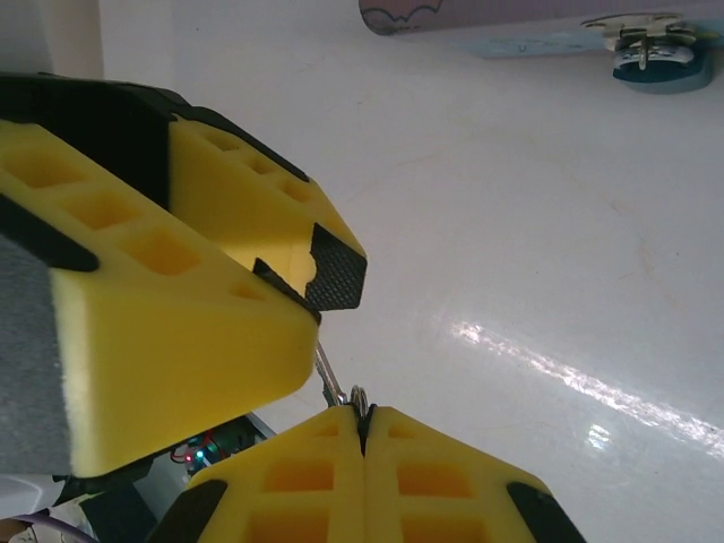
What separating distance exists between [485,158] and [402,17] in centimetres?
8.7

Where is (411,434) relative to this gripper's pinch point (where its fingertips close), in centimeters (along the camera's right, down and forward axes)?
(0.8, -0.5, -1.6)

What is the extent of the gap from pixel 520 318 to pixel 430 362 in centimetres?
6.5

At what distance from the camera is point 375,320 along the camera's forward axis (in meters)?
0.283

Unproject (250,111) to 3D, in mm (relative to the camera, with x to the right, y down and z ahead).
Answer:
(-82, -121, 337)

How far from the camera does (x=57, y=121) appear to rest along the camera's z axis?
0.101 m

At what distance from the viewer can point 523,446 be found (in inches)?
8.87

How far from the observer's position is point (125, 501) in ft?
1.891

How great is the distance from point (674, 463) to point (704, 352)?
1.95 inches

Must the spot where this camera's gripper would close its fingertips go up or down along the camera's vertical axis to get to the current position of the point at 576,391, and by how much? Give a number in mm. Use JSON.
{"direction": "down", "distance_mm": 22}

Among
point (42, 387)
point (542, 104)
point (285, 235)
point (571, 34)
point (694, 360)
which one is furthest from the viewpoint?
point (542, 104)

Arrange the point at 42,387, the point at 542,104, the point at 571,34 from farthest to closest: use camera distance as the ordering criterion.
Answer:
the point at 542,104 > the point at 571,34 > the point at 42,387

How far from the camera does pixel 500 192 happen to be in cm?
21.0

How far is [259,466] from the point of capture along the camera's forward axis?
2.64 inches

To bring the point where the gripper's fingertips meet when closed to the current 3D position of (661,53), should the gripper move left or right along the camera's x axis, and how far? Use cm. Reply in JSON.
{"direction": "right", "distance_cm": 8.6}

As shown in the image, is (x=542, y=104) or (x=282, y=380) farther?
(x=542, y=104)

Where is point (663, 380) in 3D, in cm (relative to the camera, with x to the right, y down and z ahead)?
(12.3, 4.5, 17.6)

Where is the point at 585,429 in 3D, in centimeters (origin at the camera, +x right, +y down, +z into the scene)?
(10.4, 7.3, 20.2)

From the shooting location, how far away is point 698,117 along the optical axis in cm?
15.5

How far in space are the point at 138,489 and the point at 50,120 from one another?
0.641 metres

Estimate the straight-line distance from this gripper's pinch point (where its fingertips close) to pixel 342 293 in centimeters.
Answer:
3.3

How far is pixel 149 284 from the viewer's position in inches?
2.37

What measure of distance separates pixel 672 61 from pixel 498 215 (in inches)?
3.67

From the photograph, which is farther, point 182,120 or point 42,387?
point 182,120

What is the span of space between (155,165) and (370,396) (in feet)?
0.733

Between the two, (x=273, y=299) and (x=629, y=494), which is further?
(x=629, y=494)

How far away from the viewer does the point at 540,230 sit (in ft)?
0.657
